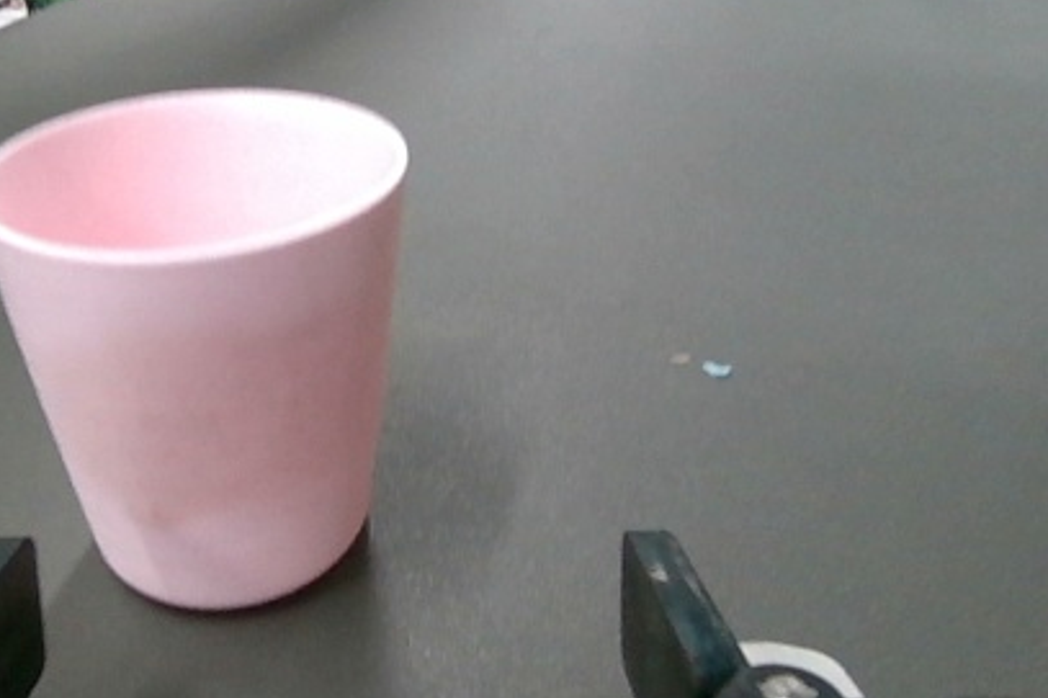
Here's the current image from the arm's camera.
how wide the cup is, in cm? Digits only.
6
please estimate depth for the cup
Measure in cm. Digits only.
15
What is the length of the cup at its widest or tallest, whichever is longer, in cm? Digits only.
10
